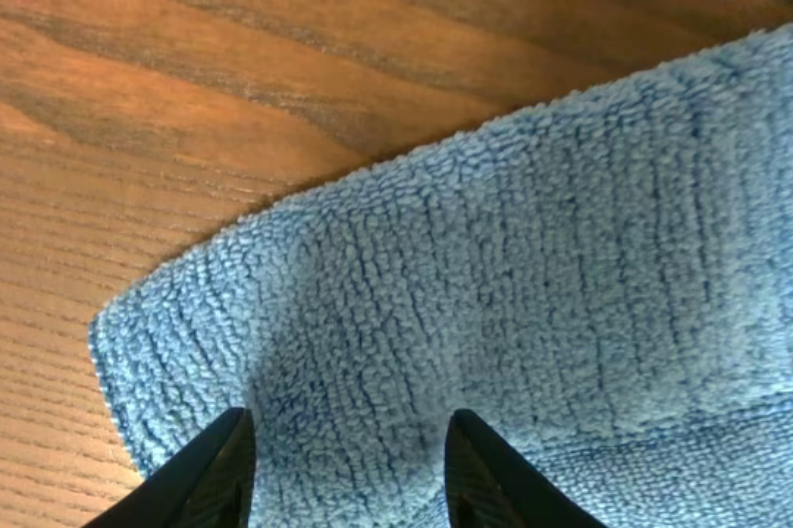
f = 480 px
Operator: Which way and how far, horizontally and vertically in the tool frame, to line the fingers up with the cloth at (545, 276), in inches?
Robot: Move the gripper 1.6 inches to the right and 1.1 inches up.
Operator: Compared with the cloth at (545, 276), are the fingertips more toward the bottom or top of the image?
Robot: The fingertips are nearer the bottom of the image than the cloth at (545, 276).
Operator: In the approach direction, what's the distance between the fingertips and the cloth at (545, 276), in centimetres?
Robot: 1.6 centimetres from the fingertips.
